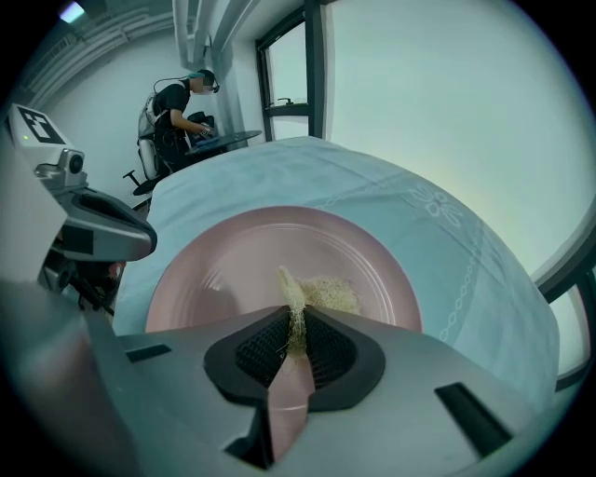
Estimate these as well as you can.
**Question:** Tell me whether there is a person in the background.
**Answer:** Yes, there is.

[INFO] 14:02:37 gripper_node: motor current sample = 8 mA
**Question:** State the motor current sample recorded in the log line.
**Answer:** 8 mA

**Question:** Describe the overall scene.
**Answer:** A gripper holds a pale, grainy-looking item over a round plate on a cloth-covered table. Behind the table, a person in dark clothes and a cap stands near a dark surface, with windows to the right and pipes along the ceiling.

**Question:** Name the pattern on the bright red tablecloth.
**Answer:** The tablecloth is light blue, not red; it has a floral design.

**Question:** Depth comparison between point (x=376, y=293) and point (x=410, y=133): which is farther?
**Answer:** point (x=410, y=133)

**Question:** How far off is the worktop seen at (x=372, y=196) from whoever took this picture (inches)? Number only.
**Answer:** 10.3

